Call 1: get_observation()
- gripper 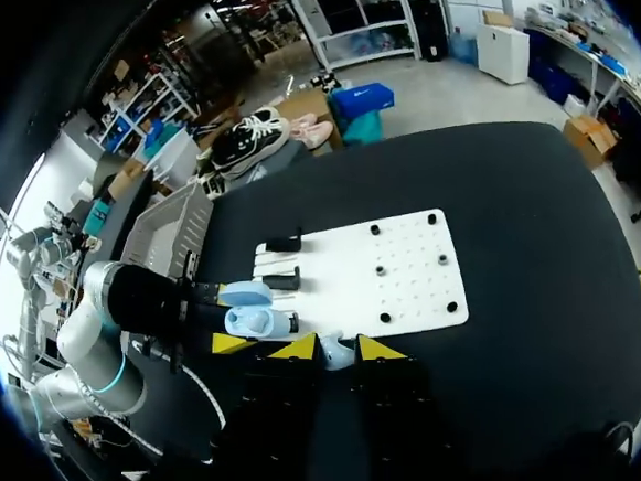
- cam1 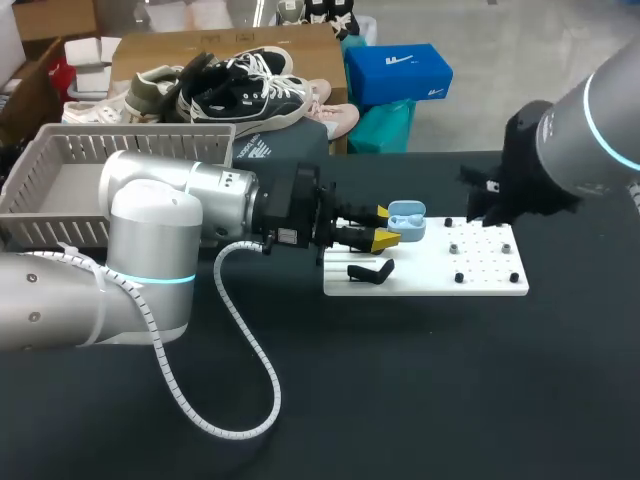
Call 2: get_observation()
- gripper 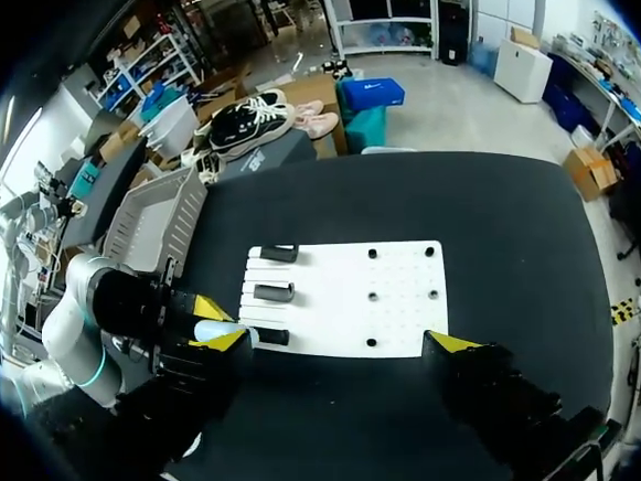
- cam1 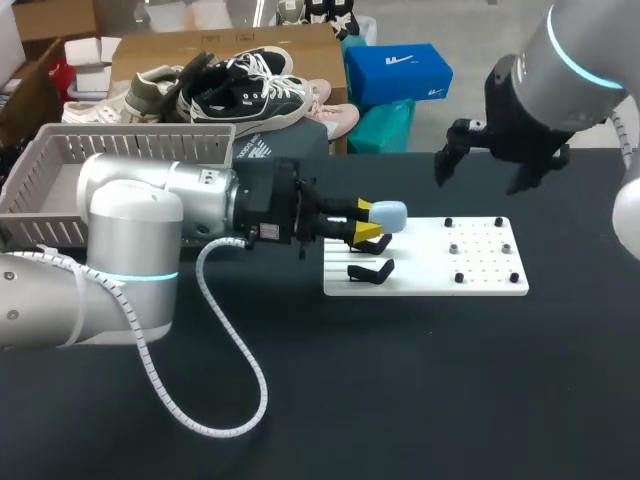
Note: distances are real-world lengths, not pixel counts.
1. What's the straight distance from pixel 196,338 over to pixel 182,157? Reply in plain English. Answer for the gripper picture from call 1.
I'd say 173 cm.
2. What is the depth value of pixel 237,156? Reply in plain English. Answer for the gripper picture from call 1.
70 cm from the camera.
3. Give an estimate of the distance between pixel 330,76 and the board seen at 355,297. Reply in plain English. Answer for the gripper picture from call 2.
Around 127 cm.
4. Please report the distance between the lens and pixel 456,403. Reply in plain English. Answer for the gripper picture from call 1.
Roughly 18 cm from the viewpoint.
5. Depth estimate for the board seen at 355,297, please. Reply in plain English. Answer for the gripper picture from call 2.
About 30 cm from the camera.
